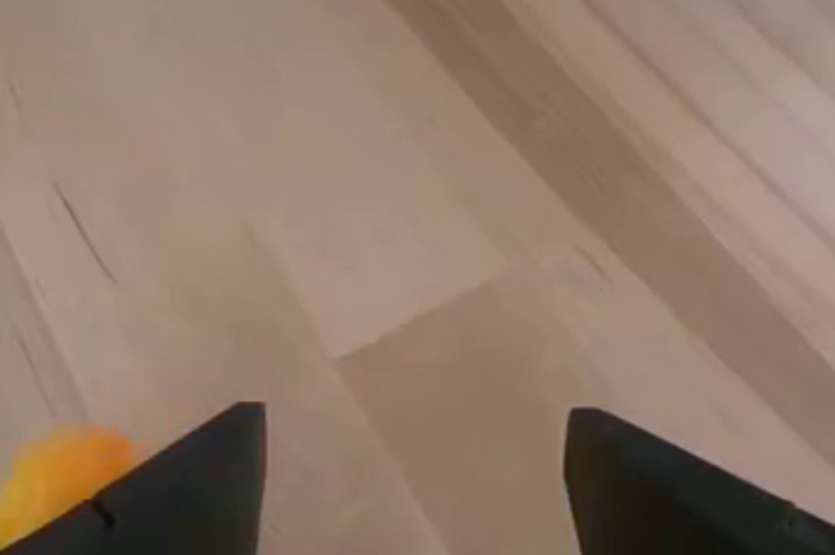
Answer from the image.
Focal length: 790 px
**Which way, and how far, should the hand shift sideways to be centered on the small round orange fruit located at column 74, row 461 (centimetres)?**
Close to 5.3 cm left.

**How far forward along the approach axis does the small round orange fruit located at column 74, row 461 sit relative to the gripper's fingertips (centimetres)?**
About 0.6 cm, forward only.

